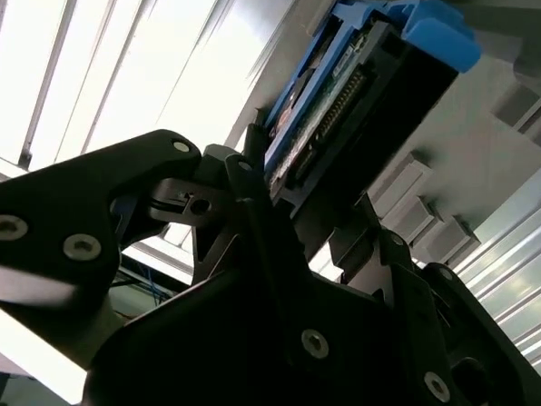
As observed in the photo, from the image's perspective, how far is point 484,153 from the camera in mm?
251

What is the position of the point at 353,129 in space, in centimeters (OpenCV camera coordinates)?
(2.3, -2.0, 9.8)

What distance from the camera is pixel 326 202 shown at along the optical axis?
11.2cm

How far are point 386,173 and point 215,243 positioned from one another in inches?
7.44

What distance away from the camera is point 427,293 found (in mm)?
96

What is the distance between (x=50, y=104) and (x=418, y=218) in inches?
10.99

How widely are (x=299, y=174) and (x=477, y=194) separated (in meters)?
0.218

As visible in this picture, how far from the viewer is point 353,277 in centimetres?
12.2

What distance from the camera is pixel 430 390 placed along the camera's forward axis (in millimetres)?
67

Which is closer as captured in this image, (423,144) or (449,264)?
(423,144)

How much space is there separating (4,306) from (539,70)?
13.7 cm

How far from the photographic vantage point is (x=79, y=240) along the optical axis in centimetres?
6.7

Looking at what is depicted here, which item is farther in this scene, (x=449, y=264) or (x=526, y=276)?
(x=526, y=276)

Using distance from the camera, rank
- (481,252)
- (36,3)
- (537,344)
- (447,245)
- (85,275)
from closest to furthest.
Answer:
1. (85,275)
2. (36,3)
3. (447,245)
4. (481,252)
5. (537,344)

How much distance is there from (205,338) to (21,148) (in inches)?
11.19

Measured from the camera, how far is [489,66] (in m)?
0.220

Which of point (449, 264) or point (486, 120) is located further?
point (449, 264)

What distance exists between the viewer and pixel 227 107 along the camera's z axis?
251 millimetres

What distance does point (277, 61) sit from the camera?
8.89 inches

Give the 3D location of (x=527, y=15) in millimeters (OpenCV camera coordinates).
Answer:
(81, -59, 110)

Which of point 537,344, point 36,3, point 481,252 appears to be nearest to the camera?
point 36,3

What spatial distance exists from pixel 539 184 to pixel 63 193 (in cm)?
31.5

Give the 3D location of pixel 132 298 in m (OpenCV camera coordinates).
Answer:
(-0.489, 0.339, 1.287)
